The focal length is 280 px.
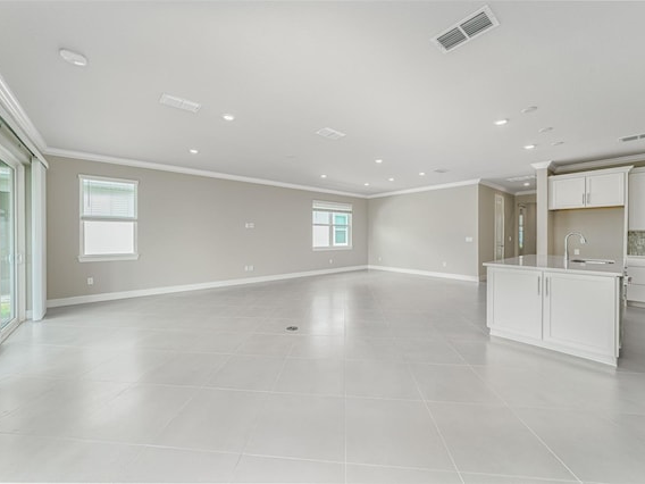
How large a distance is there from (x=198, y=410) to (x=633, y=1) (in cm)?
393

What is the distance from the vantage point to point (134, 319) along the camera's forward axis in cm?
401

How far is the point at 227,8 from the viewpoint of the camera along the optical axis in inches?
71.2

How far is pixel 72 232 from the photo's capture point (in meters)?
4.87

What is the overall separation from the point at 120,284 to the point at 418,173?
680 centimetres

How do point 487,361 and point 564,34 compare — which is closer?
point 564,34

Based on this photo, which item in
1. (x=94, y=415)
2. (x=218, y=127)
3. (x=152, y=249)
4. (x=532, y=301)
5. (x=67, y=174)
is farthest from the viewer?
(x=152, y=249)

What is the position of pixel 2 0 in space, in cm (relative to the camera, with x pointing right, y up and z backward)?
(-201, 152, -172)

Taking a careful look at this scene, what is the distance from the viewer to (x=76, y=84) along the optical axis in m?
2.69

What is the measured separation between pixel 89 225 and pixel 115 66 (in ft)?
12.6

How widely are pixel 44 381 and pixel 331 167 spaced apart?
5.33m

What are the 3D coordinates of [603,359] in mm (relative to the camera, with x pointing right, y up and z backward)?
(2656, -1112, -2656)

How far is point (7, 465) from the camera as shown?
57.0 inches

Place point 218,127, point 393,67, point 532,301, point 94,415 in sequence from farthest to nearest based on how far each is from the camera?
point 218,127 → point 532,301 → point 393,67 → point 94,415

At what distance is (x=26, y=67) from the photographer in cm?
240

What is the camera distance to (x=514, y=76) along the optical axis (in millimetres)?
2582

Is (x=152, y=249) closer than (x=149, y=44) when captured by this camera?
No

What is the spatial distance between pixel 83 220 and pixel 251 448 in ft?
17.9

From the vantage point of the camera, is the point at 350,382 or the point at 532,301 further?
the point at 532,301

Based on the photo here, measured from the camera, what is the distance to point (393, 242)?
9274 millimetres

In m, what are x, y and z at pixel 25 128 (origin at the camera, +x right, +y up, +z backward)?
(-3.96, 1.50, -3.64)

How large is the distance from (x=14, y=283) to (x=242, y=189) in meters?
4.36

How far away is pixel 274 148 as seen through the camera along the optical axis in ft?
15.5
